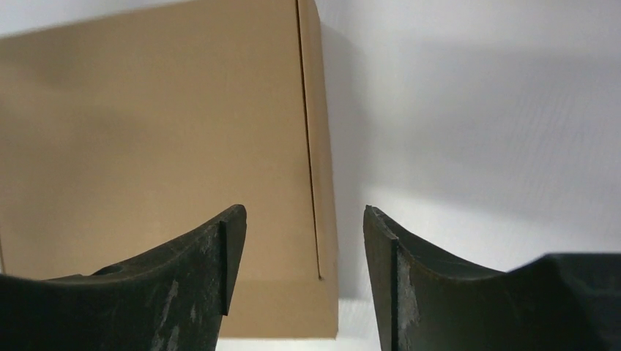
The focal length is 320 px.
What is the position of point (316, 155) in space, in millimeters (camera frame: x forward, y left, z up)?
(195, 0, 11)

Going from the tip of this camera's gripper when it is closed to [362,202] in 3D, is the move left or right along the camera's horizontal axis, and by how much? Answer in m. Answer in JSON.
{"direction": "right", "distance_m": 0.041}

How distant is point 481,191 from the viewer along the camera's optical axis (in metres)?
0.229

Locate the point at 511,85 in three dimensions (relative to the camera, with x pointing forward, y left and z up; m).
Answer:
(0.219, -0.136, 0.061)

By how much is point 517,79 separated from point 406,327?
0.209 metres

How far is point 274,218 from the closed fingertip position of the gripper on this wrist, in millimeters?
57

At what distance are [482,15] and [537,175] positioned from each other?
0.386 feet

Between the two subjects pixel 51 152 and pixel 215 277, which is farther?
pixel 51 152

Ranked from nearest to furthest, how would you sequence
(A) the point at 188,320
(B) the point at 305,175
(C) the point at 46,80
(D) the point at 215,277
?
1. (A) the point at 188,320
2. (D) the point at 215,277
3. (B) the point at 305,175
4. (C) the point at 46,80

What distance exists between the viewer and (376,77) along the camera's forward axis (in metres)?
0.235

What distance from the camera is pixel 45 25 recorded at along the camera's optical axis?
0.282 m

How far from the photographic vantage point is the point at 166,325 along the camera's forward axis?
7.1cm

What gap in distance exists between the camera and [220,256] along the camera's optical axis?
0.112 m

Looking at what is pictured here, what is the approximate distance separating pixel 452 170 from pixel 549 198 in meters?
0.069

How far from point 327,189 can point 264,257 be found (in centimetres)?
6.1

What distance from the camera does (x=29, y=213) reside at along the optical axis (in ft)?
0.769

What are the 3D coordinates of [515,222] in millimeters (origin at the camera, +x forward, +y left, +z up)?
(226, -143, -35)

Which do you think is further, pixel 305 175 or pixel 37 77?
pixel 37 77

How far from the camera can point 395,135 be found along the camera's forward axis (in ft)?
0.775

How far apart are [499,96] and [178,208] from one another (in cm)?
23.4

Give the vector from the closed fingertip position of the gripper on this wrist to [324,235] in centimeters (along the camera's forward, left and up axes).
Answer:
(5.0, -1.1, -2.0)

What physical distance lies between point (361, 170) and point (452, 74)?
0.311 ft

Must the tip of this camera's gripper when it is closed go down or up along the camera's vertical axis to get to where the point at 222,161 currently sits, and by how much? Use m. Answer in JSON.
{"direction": "up", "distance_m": 0.027}

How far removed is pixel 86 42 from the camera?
0.211 m

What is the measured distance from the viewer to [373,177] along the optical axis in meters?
0.242

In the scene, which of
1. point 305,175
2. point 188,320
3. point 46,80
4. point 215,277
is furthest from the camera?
point 46,80

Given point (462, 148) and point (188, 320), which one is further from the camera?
point (462, 148)
